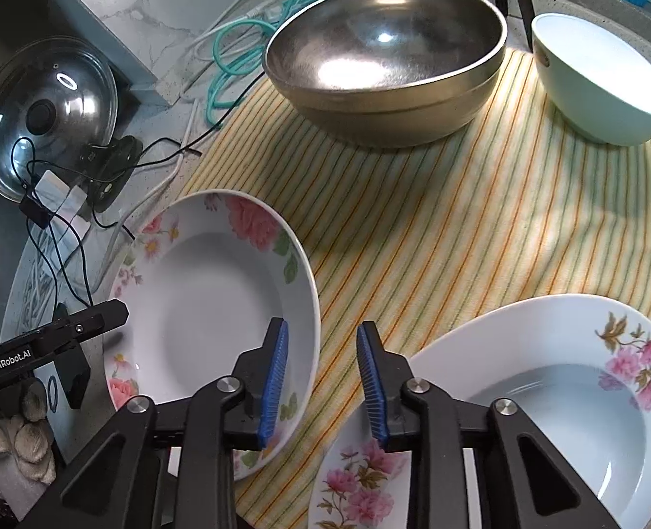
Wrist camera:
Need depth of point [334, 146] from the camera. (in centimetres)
19
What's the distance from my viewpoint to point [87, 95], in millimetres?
345
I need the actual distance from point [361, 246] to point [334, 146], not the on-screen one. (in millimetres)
76
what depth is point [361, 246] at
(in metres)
0.17
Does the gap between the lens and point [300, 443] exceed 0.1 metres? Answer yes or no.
Yes
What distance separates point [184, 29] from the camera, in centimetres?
32
